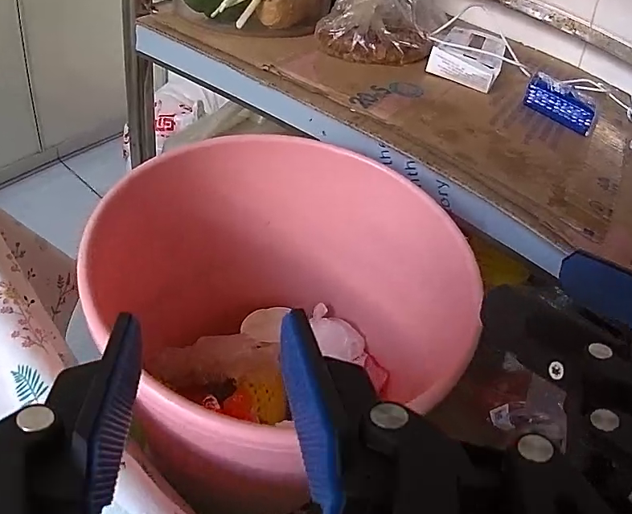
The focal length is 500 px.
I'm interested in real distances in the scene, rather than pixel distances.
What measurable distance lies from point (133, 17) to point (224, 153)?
0.317 m

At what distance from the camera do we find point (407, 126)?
378 mm

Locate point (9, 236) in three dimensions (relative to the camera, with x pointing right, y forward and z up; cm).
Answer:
(-21.9, 30.8, 1.0)

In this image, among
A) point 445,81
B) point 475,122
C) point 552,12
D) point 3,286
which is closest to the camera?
point 3,286

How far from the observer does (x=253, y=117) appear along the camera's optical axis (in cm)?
61.4

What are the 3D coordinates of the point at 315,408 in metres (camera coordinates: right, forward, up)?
(0.001, 0.090, -0.028)

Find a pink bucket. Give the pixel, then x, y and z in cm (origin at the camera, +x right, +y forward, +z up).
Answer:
(218, 235), at (-7.4, 37.0, 1.6)

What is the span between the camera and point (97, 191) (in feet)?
3.341

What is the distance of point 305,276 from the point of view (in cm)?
41.1

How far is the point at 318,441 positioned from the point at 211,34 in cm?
47.8

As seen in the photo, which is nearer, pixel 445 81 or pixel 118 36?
pixel 445 81

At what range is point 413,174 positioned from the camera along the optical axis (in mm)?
396

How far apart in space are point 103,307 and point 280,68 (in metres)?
0.294

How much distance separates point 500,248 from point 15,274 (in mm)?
353

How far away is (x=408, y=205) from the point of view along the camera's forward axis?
0.331 m

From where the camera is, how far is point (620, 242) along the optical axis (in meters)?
0.324

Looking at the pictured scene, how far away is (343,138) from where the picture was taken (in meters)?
0.420

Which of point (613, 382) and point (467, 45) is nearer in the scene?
point (613, 382)
